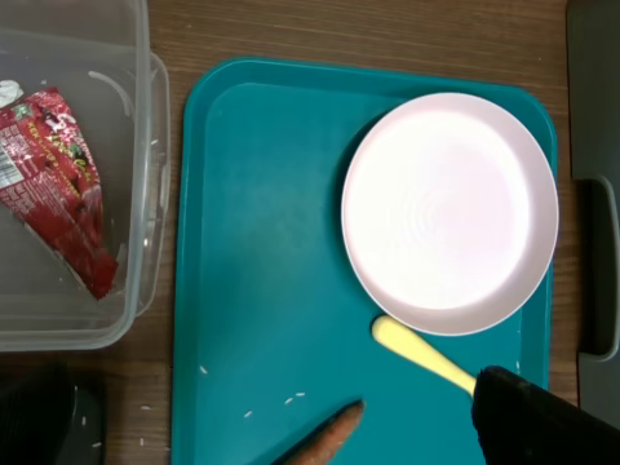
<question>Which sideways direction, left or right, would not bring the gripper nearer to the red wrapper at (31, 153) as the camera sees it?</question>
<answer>Right.</answer>
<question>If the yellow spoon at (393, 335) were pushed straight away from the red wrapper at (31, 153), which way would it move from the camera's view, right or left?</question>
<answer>Right.</answer>
